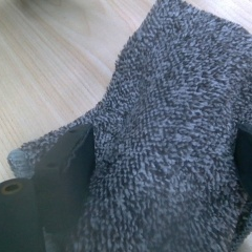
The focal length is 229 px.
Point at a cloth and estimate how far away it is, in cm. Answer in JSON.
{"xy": [195, 79], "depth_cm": 9.4}
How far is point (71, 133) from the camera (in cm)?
8.6
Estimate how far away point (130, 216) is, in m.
0.069
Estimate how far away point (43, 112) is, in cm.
13.8
